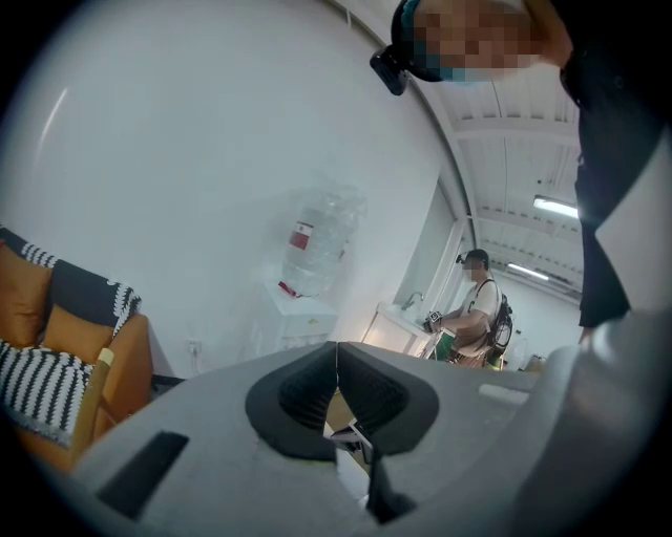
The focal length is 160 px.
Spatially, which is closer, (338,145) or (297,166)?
(297,166)

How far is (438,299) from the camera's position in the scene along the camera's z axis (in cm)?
284.4

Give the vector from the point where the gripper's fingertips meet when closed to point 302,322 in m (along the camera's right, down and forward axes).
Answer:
(-0.140, 0.167, 0.481)

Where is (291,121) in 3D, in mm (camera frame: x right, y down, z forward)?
(-214, -688, 579)

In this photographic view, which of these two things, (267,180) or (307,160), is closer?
(267,180)

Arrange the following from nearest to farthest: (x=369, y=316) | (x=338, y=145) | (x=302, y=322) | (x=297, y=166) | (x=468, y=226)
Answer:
(x=302, y=322) → (x=297, y=166) → (x=338, y=145) → (x=369, y=316) → (x=468, y=226)

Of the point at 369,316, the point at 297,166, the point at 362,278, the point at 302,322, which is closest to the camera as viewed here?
the point at 302,322

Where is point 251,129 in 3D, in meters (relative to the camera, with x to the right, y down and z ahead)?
(-0.365, -0.588, 0.505)

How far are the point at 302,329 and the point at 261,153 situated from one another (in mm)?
774

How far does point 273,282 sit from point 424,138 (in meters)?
1.803

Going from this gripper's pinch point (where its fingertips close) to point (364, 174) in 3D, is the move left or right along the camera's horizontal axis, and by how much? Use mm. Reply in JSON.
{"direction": "right", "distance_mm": 168}

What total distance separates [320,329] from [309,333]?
0.060 metres

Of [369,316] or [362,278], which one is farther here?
[369,316]

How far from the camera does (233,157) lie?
1.683 feet

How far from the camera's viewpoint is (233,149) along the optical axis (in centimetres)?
50.0

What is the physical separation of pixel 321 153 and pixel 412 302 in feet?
5.665

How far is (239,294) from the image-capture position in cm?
70.1

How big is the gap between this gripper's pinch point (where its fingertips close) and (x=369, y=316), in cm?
137.1

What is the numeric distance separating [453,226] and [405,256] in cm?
215.6

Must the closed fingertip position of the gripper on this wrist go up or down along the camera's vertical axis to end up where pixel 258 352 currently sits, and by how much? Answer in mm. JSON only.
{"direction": "down", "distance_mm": 352}

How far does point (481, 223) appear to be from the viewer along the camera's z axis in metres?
2.869

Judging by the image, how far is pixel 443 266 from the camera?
2723mm

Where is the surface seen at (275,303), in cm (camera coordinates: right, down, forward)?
(-23.3, 14.4, 57.5)

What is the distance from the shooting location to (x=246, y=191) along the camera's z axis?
59.0cm

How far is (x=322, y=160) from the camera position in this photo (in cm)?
73.3

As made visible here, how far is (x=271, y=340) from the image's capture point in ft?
1.860

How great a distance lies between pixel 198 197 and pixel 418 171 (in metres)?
1.612
